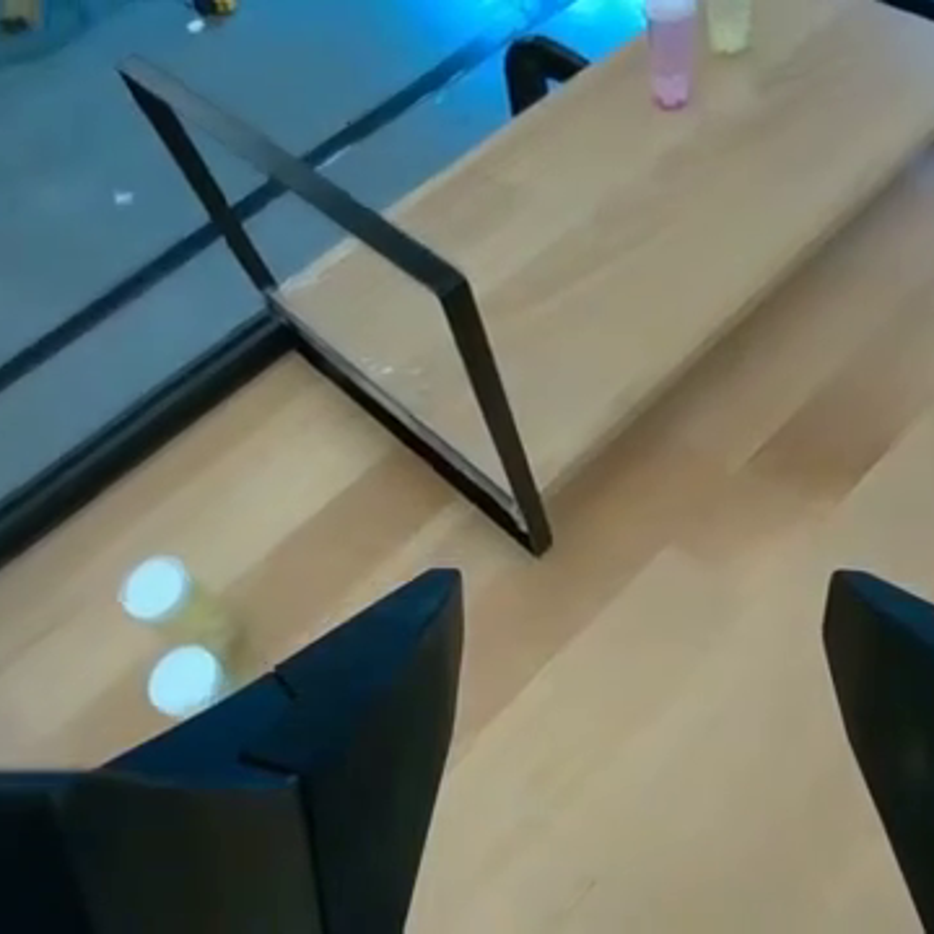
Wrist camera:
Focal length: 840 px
Input: Left or right: where is the white cap seen at (x=185, y=678) relative to the jaws?
Output: Relative to my fingers, the white cap seen at (x=185, y=678) is on my left.
Input: What advance is still needed to bring the fingertips level with the pink bottle?
Output: Ignoring sideways offset, the pink bottle is ahead of the fingertips along the approach axis by 427 mm.
Input: Is the gripper going to be short of the white cap seen at (x=185, y=678) even after moving 130 mm in the direction it points? Answer yes or no.
Output: Yes
Input: hmm, the pink bottle... left of my hand or right?
Output: In the photo, the pink bottle is found to the right of the gripper.
